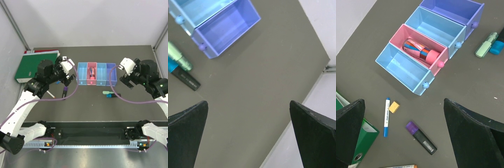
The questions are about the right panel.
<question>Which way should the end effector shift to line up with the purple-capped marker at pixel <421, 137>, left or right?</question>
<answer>Right, I think.</answer>
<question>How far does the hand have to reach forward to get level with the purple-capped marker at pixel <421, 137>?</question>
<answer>Around 51 mm to go.</answer>
